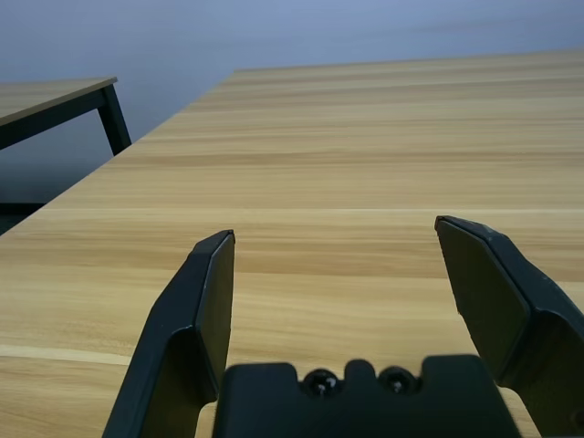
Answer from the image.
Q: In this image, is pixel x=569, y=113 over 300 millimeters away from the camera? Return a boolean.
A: True
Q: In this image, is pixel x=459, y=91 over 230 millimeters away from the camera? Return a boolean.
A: True
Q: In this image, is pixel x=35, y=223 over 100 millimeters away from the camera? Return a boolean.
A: True
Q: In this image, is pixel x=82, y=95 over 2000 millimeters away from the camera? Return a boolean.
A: False
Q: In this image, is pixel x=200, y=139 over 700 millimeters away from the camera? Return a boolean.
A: False
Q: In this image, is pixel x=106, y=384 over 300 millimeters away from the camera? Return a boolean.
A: False
